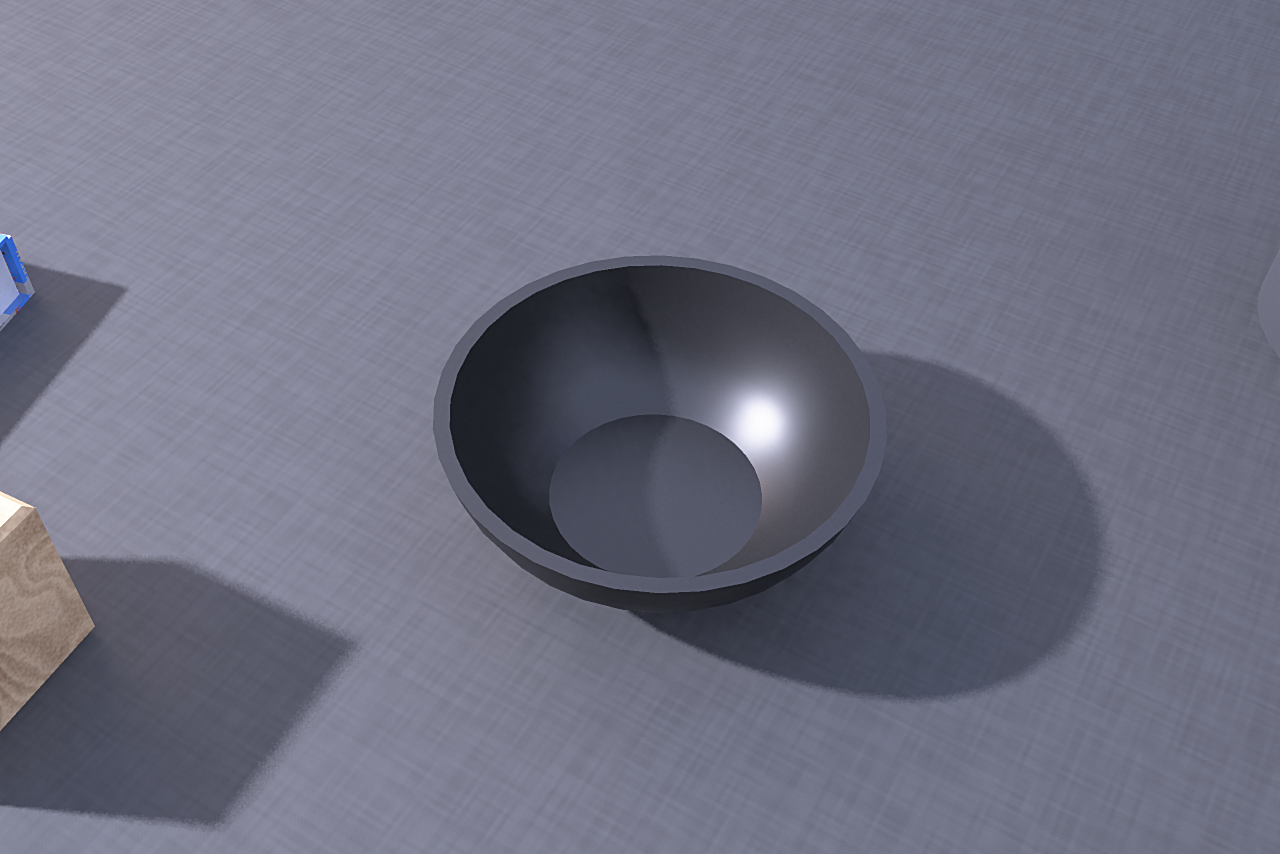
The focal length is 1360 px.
The point at (526, 509) sits 26.2 centimeters from the camera.
The camera sees the point at (602, 561) at a depth of 25.8 centimeters.
By my estimate, the point at (627, 314) is 28.0 centimeters from the camera.
The depth of the bowl at (659, 431) is 28.0 centimeters.
The estimated depth of the point at (883, 356) from the camera is 30.2 centimeters.
The point at (714, 495) appears at a camera distance of 26.9 centimeters.
Measured from the camera, the point at (100, 319) is 30.4 centimeters away.
